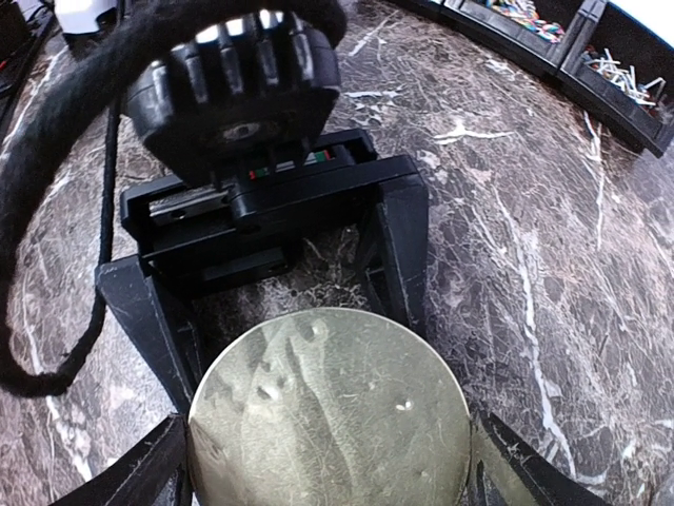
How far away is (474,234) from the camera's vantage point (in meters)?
0.20

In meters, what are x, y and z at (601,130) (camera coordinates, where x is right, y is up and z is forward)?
(0.254, 0.114, 0.254)

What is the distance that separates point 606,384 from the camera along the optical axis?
6.16 inches

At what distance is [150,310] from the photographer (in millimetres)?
110

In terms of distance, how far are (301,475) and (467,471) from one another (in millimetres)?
47

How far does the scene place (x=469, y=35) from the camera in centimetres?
29.3

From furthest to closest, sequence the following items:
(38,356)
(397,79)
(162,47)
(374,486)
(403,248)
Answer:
(397,79) → (38,356) → (403,248) → (374,486) → (162,47)

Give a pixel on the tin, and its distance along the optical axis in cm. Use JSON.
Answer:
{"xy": [326, 423], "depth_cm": 9.1}

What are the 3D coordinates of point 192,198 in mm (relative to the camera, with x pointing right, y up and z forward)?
(-48, 20, 122)

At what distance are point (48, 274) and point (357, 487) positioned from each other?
20.3 centimetres

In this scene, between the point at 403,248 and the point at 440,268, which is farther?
the point at 440,268

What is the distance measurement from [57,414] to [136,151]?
171mm

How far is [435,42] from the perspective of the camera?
11.35 inches

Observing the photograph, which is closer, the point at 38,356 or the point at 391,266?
the point at 391,266

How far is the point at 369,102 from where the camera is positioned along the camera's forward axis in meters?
0.24

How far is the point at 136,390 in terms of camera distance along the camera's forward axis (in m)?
0.15

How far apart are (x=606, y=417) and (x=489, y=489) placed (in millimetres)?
137

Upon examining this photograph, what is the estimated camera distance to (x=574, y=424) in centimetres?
14.7
